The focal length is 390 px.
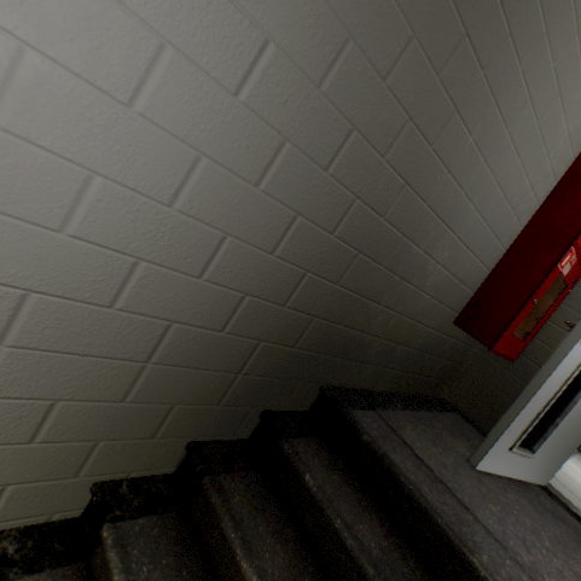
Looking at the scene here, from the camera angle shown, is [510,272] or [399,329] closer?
[399,329]

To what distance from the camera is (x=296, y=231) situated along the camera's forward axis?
1.34m

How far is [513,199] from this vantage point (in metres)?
2.10

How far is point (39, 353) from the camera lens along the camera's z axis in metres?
1.07

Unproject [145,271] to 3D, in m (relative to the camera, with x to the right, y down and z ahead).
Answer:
(-0.41, -0.06, 1.11)

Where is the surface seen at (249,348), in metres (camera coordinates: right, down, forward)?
(-0.16, 0.22, 1.53)

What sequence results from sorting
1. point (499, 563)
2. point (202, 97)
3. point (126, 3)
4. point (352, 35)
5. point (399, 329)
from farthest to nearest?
point (399, 329) > point (499, 563) > point (352, 35) > point (202, 97) > point (126, 3)

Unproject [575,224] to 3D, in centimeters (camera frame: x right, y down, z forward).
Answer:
(168, -39, 218)

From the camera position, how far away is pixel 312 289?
5.09ft

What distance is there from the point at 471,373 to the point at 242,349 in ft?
8.12

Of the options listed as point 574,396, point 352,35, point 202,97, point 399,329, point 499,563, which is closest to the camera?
point 202,97

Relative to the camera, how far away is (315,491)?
1543 millimetres

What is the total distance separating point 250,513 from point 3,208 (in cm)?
128

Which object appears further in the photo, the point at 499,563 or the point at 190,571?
the point at 499,563

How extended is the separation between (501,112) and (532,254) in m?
1.04

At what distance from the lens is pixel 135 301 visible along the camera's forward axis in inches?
45.1

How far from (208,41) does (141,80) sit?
0.58ft

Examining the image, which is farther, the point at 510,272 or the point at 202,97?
the point at 510,272

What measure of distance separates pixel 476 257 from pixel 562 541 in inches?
61.0

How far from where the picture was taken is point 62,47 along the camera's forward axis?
0.75 meters

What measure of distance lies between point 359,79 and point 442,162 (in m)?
0.62

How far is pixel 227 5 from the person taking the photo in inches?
33.6

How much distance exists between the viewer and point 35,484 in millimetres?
1316
